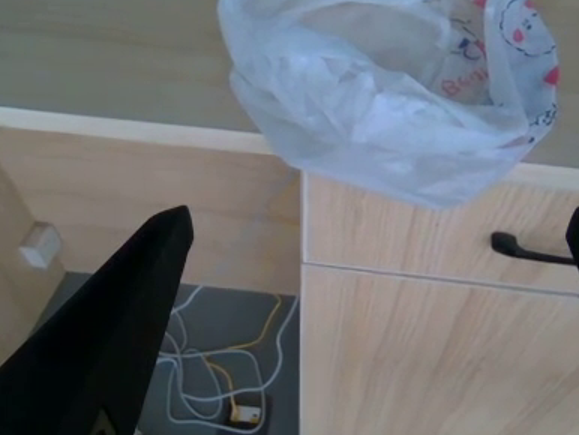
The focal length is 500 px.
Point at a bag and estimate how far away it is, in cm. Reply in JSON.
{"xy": [350, 105], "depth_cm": 28.2}
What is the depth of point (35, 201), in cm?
114.2
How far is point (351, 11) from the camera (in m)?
0.444
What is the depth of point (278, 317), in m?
1.304
